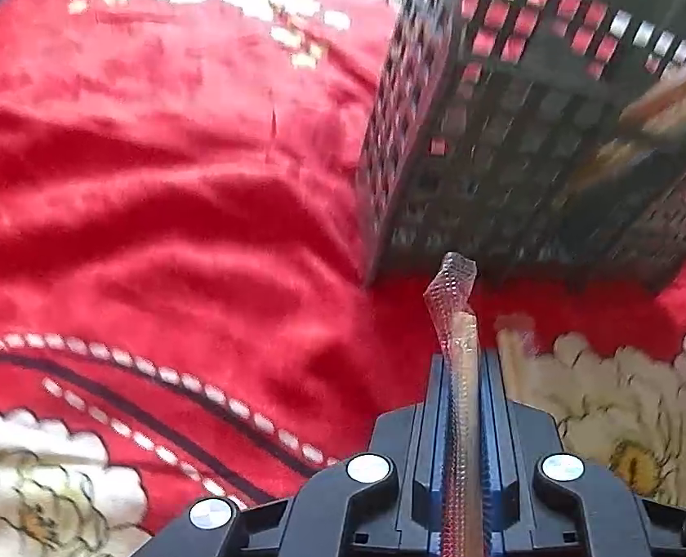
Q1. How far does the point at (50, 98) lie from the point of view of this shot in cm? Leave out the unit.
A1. 22.5

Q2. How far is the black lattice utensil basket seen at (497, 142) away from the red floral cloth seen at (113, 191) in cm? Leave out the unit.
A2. 15.7

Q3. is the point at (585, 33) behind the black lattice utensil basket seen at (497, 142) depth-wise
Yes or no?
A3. yes

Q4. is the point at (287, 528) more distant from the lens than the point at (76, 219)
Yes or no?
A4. no

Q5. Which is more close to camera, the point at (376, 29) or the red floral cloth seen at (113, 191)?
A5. red floral cloth seen at (113, 191)

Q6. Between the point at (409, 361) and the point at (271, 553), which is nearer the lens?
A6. point at (271, 553)

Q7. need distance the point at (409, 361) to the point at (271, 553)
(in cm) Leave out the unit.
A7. 12.3

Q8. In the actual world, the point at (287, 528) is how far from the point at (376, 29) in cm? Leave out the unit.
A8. 35.3

